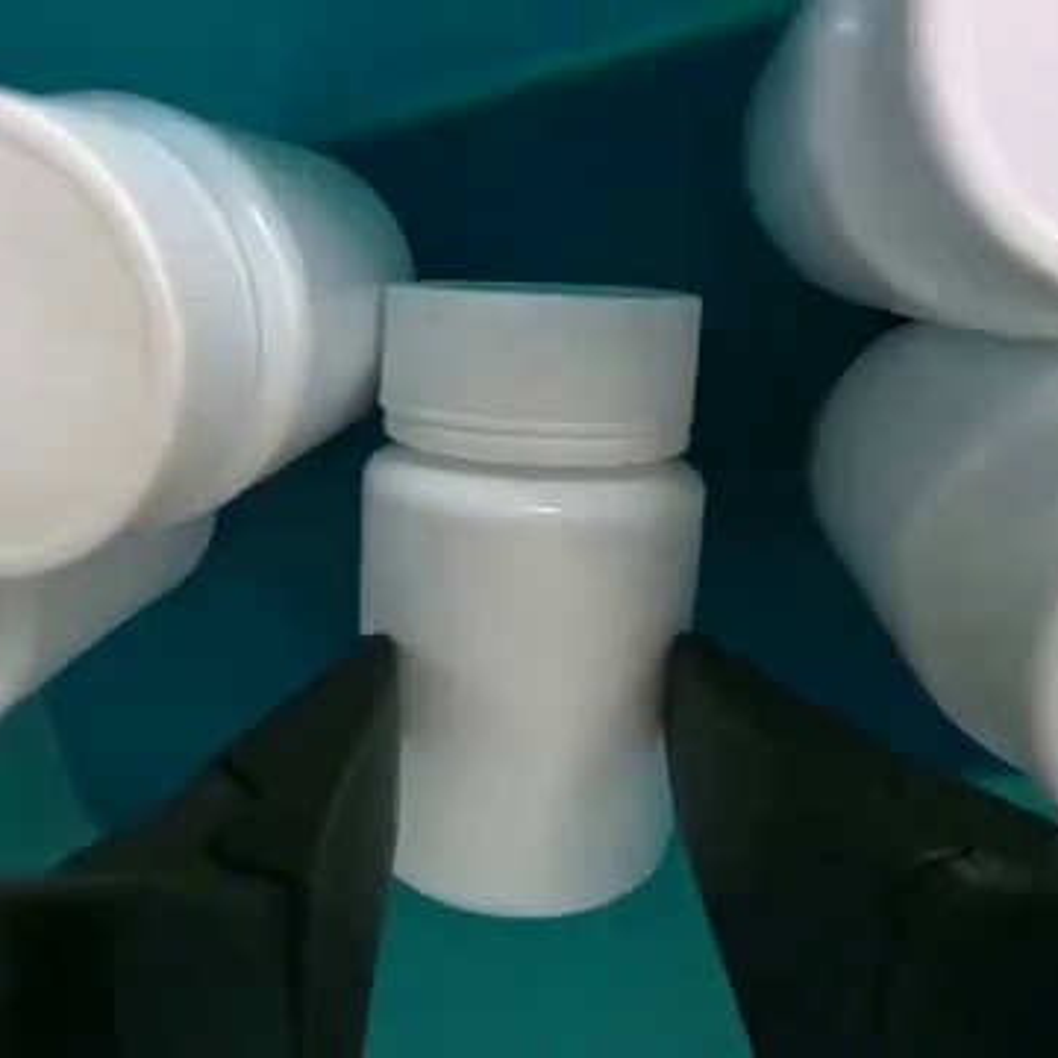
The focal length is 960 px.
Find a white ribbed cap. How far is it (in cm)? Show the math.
Position in the image: (536, 371)
Opposite edges: (382, 367), (693, 382)
Size in the image = √((693 − 382)² + (382 − 367)²) = 311 px
Physical size ≈ 3.2 cm
Distance = focal length × physical size ÷ size in the image = 960 × 3.2 ÷ 311 = 9.9 cm
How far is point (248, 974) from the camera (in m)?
0.049
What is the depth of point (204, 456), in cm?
7.6
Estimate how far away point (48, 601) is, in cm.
9.7
